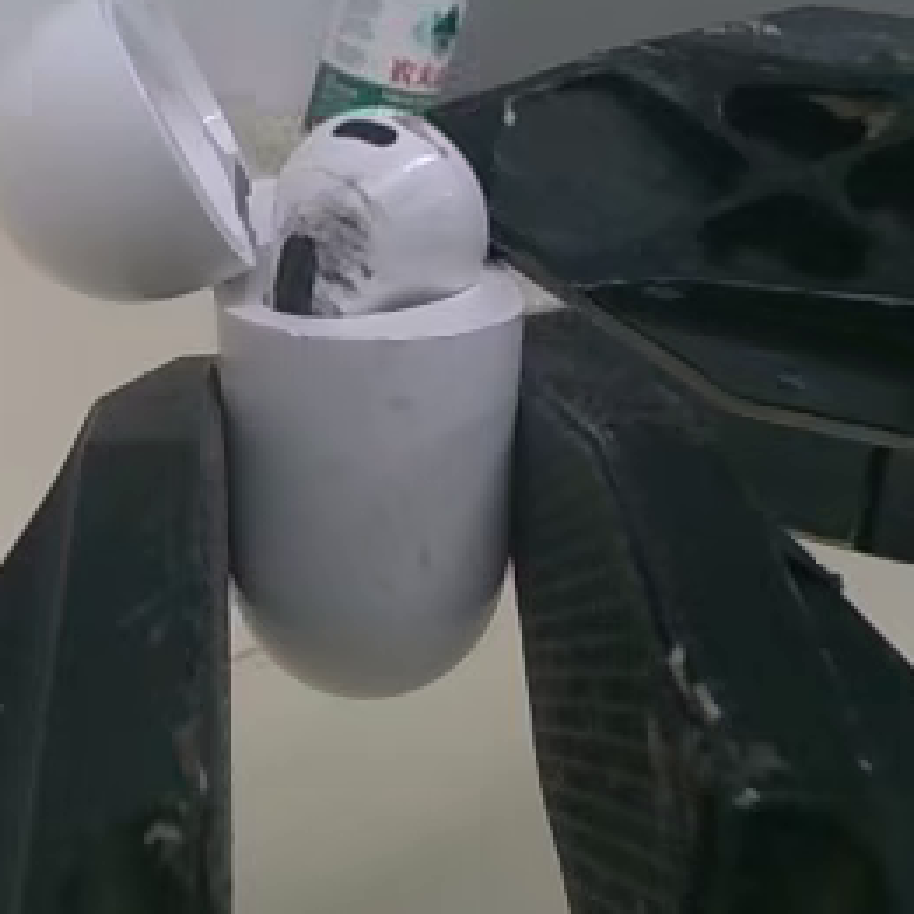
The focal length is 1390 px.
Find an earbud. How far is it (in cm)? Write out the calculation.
Pixel: (376, 204)
Endpoints: (274, 213), (485, 213)
Size in the image = 485 - 274 = 211 px
Actual size ≈ 1.3 cm
Depth = focal length * actual size / size in the image = 1390 * 1.3 / 211 = 8.6 cm
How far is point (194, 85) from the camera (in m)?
0.088
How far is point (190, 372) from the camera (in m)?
0.090
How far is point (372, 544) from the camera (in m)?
0.084
